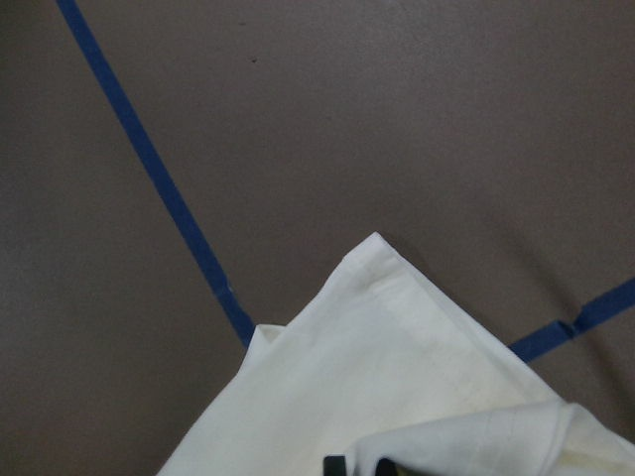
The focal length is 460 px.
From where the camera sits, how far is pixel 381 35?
22.4 centimetres

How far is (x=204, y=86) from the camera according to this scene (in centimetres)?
24.0

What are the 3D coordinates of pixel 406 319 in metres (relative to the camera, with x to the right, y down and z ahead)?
(0.040, 0.038, 0.210)

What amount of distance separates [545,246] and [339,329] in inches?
3.91

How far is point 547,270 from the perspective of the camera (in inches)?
7.95

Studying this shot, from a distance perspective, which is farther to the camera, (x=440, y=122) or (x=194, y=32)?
(x=194, y=32)

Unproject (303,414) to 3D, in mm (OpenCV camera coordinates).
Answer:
(-7, 84, 217)

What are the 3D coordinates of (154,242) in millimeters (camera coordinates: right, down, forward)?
(-86, 3, 240)

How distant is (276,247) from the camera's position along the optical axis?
227mm

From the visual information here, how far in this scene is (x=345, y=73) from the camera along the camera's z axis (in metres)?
0.23

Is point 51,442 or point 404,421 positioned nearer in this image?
point 404,421

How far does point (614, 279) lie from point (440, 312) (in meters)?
0.07

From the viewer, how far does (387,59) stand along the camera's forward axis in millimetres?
222

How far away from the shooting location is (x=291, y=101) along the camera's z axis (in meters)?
0.23

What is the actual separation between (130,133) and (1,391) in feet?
0.52

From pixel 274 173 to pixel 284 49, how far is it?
6.4 centimetres

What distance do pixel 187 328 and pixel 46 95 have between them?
0.513ft

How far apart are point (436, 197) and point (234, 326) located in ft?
0.38

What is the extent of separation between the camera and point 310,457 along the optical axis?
215mm

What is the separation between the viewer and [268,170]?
0.757ft

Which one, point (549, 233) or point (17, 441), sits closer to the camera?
point (549, 233)
